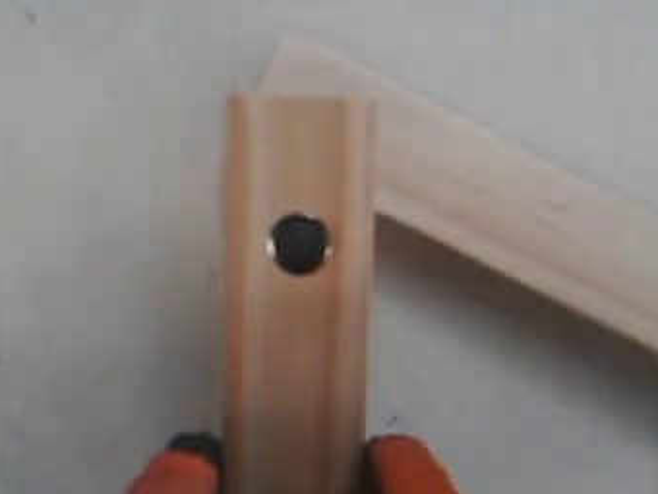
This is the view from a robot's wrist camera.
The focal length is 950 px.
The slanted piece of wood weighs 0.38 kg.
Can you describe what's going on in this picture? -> A strip of light wood with a dark round spot near its end is upright between two orange-and-black gripper fingers at the bottom of the view. Another pale strip of wood lies at a slant behind it, on a plain greyish surface.
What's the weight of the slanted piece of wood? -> It weighs 0.38 kg.
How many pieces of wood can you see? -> There are two pieces of wood.
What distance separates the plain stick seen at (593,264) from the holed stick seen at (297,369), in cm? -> 6.2
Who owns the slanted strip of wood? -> I can't tell who owns it from the photo.
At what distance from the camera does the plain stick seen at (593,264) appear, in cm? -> 14.5
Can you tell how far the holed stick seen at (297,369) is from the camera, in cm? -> 10.2
